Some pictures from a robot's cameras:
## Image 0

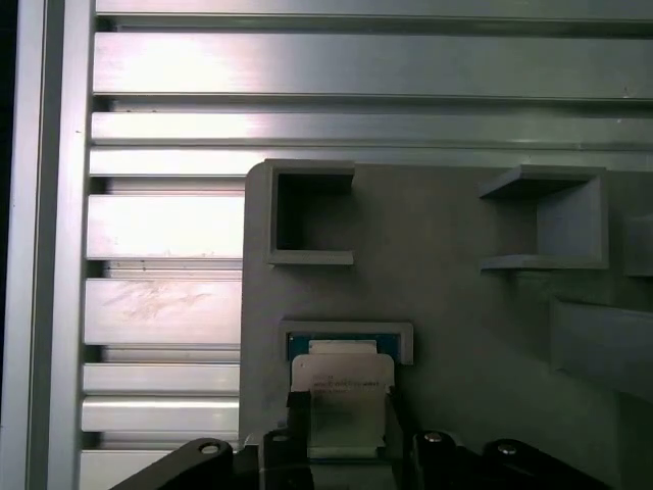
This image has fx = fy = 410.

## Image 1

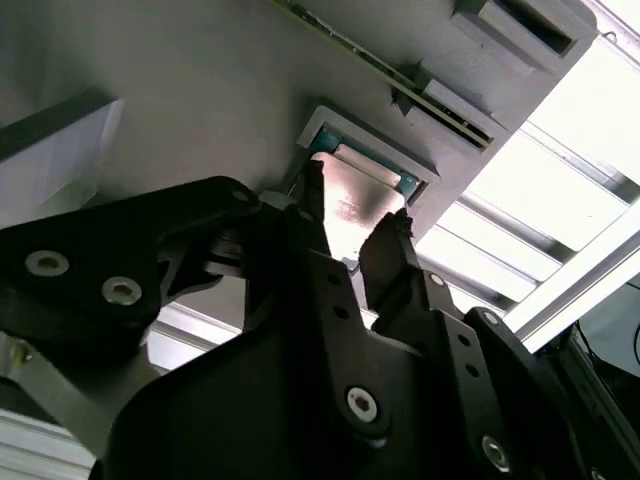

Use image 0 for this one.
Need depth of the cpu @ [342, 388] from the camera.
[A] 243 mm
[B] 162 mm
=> B
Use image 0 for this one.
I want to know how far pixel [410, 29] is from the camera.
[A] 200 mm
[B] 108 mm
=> A
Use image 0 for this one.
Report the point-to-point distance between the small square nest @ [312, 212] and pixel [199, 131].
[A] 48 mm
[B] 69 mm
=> B
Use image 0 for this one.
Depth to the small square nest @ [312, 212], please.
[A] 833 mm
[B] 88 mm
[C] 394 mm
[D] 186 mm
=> D
